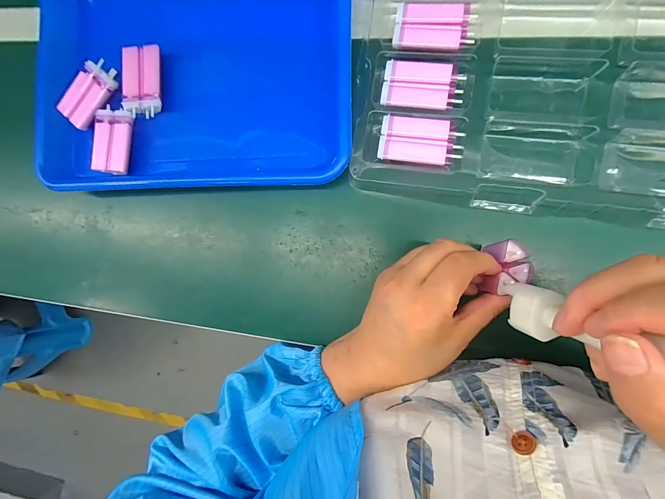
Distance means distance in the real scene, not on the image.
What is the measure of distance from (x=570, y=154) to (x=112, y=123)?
442mm

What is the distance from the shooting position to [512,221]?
284 millimetres

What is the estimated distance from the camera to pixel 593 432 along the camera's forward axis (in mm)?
170

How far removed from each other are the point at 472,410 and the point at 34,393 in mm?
1801

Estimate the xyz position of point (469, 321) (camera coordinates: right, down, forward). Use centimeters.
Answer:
(9.7, 5.1, 22.7)

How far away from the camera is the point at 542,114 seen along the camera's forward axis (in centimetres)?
28.1

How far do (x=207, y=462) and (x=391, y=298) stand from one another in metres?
0.197

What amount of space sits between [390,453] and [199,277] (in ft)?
0.804

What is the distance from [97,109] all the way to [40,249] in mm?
166

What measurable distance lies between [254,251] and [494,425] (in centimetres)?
24.3

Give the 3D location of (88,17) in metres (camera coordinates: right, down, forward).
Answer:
(-0.279, -0.265, 0.366)

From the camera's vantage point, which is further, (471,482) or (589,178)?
(589,178)

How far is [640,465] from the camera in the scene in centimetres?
15.6

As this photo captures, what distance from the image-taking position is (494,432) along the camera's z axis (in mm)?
186

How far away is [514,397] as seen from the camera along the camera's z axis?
20.6 centimetres

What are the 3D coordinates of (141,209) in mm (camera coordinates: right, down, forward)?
(-207, -43, 348)

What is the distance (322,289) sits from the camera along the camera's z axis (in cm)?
31.0

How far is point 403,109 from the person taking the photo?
0.282 meters

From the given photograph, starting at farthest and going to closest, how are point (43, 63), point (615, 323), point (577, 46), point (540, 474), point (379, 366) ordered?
1. point (43, 63)
2. point (577, 46)
3. point (379, 366)
4. point (540, 474)
5. point (615, 323)

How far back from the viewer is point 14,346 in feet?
3.363

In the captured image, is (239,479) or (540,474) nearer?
(540,474)

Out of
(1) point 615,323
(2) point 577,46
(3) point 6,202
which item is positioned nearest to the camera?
(1) point 615,323

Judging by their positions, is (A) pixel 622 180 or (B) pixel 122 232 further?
(B) pixel 122 232
